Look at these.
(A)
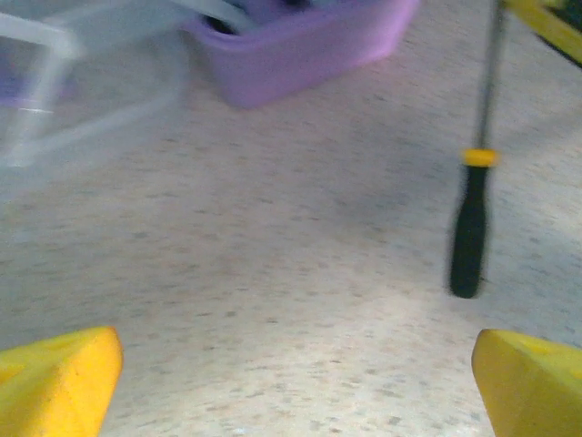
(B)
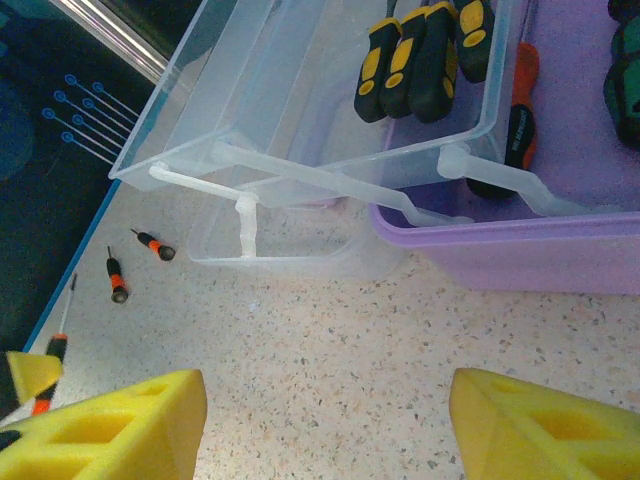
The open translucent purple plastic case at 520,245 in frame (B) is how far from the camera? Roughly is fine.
approx. 129 mm

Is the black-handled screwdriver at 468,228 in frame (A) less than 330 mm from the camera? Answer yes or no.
yes

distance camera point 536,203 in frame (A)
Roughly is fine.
approx. 242 mm

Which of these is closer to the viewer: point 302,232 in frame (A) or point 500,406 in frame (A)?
point 500,406 in frame (A)

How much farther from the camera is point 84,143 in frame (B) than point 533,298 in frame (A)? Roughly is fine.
461 mm

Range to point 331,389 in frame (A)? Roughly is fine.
approx. 202 mm

